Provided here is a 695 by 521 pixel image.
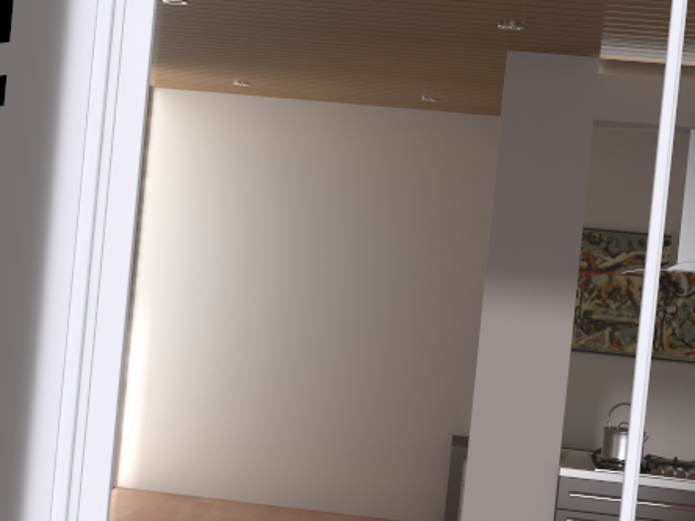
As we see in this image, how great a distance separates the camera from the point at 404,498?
9.13 m

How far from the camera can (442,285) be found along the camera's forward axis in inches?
358

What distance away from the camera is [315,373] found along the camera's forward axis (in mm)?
9186

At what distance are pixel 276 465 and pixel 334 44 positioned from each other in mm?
3658

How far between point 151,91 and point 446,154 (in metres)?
2.02

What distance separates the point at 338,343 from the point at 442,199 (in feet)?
3.82

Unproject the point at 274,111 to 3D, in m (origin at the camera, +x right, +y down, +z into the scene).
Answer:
(-0.48, -0.99, 9.20)

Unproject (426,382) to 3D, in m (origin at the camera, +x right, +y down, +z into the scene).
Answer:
(0.52, 0.80, 9.11)

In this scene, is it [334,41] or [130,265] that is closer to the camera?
[130,265]

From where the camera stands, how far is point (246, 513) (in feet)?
29.0

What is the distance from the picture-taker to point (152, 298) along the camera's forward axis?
30.5 ft

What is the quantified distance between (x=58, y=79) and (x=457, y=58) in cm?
395

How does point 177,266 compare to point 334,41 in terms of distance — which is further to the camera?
point 177,266

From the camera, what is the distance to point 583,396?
9025 millimetres

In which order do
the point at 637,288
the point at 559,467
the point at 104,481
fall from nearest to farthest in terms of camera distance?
the point at 104,481, the point at 559,467, the point at 637,288

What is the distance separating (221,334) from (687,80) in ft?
13.5

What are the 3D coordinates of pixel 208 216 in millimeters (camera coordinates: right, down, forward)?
(-926, -292, 9246)

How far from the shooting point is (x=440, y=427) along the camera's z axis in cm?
911

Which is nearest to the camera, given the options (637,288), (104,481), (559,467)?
(104,481)

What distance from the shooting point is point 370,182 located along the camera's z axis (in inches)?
360

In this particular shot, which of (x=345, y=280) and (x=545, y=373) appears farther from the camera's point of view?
(x=345, y=280)

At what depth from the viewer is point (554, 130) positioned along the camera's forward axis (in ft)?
20.1

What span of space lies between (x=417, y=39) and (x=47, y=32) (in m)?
3.44
